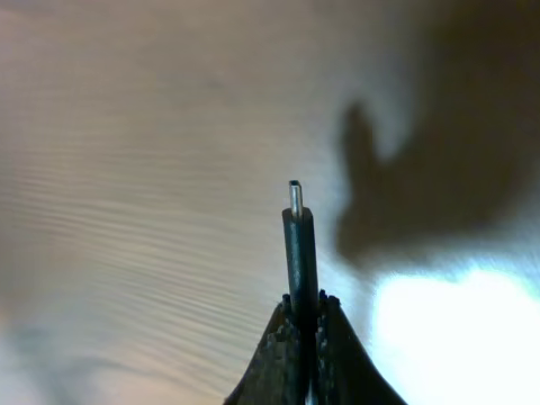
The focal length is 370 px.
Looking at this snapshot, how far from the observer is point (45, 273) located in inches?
8.56

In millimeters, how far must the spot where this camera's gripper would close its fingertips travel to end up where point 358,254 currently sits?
29

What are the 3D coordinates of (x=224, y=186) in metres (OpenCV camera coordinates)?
(-0.015, -0.005, 0.121)

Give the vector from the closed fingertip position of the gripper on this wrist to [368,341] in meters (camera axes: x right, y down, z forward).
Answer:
(0.025, 0.010, 0.021)

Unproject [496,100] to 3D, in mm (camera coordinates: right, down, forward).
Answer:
(47, -21, 72)

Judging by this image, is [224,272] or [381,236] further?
[224,272]

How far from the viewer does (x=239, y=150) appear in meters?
0.112

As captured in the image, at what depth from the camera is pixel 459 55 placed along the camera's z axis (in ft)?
0.239

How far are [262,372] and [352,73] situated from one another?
6.7cm

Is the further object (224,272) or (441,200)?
(224,272)

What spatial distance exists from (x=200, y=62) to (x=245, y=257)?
0.064 meters

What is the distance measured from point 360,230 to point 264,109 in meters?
0.043

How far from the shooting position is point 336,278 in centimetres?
11.2

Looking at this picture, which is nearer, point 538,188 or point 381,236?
point 538,188

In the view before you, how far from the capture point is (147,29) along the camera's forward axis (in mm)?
112

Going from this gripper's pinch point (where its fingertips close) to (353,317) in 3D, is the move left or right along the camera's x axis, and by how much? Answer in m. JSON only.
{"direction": "right", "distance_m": 0.020}

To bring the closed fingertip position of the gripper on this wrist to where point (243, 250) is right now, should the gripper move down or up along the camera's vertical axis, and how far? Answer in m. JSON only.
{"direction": "up", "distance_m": 0.018}

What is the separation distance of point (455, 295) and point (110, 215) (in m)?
0.136

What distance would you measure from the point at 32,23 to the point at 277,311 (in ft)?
0.446

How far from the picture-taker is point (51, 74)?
14.5 cm

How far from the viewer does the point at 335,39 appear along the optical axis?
0.084m

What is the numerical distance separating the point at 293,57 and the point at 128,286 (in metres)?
0.134

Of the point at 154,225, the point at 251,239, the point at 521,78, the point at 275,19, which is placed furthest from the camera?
the point at 154,225

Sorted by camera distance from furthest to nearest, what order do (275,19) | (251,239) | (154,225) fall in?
(154,225) > (251,239) > (275,19)

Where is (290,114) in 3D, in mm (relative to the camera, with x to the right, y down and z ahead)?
(6, -24, 98)

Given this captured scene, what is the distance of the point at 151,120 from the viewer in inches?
4.97

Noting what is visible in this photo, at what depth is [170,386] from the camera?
19.4cm
